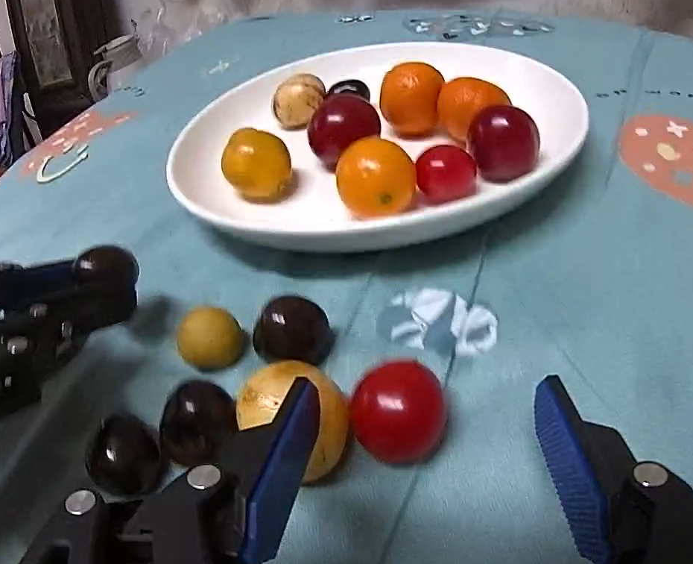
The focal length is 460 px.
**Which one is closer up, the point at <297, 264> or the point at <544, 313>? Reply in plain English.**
The point at <544, 313> is closer to the camera.

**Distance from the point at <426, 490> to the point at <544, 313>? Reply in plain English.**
Around 8.2 cm.

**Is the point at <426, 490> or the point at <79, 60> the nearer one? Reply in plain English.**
The point at <426, 490>, I think.

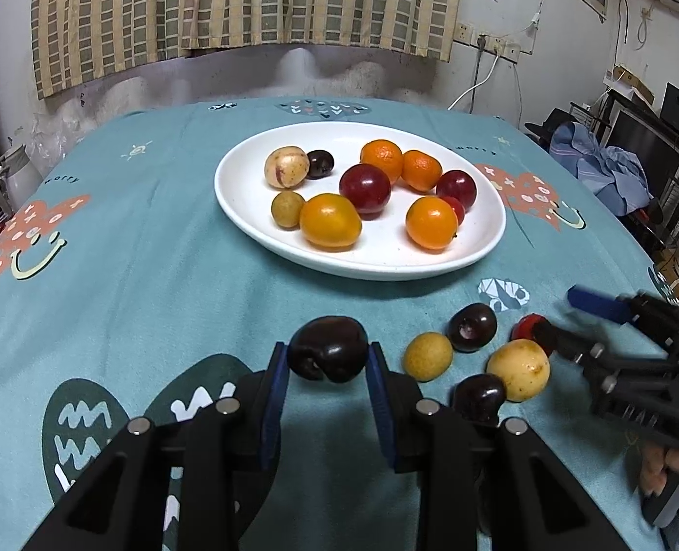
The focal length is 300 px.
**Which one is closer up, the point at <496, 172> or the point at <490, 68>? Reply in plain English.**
The point at <496, 172> is closer to the camera.

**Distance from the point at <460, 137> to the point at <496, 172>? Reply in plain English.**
Around 11.5 cm.

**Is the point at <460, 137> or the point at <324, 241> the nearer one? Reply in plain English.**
The point at <324, 241>, I think.

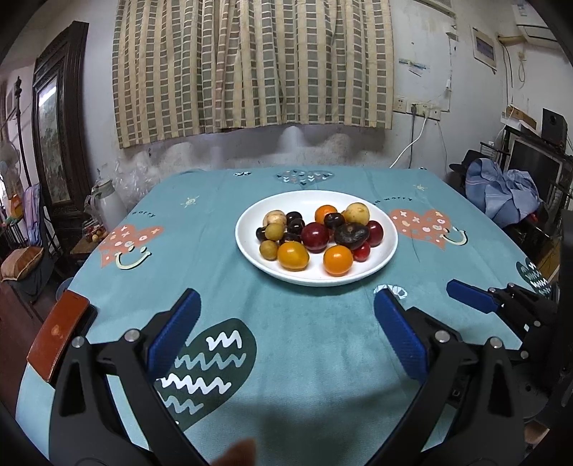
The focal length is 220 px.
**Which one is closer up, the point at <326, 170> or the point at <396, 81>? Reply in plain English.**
The point at <326, 170> is closer to the camera.

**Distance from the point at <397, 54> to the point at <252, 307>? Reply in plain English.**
Around 131.0 cm.

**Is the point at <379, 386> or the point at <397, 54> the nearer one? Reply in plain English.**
The point at <379, 386>, I think.

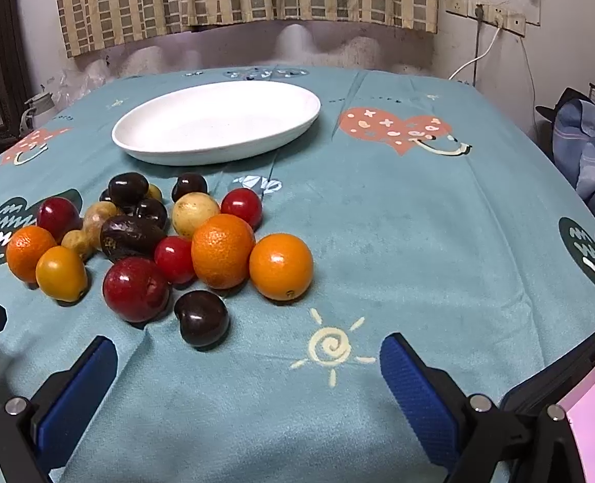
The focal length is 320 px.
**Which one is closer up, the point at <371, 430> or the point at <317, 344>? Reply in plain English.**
The point at <371, 430> is closer to the camera.

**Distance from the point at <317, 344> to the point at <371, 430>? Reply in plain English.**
Around 5.5 cm.

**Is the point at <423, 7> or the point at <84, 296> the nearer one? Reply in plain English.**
The point at <84, 296>, I think.

